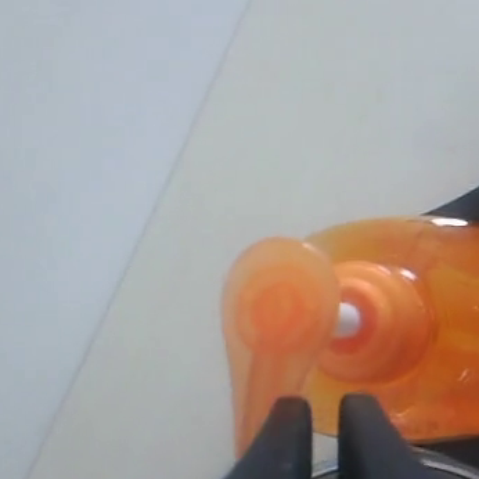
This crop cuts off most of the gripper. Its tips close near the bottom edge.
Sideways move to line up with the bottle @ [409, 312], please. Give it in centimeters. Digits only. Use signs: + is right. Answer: +2.3
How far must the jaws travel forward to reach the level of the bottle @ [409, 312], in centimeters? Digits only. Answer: 7.6
